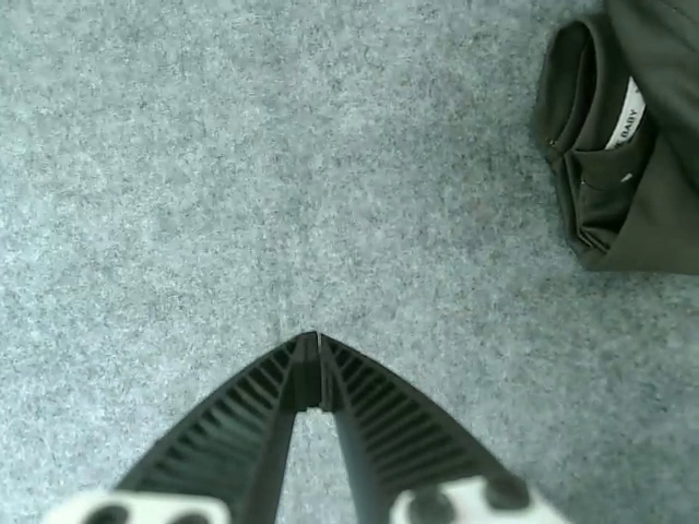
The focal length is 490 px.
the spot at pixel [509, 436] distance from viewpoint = 24.0 centimetres
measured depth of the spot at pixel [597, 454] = 23.6 centimetres
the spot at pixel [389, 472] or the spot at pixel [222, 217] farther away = The spot at pixel [222, 217]
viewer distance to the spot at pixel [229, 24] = 24.8 centimetres
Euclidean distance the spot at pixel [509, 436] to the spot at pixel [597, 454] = 4.2 centimetres
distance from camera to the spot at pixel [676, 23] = 17.5 centimetres
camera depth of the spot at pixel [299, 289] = 24.9 centimetres
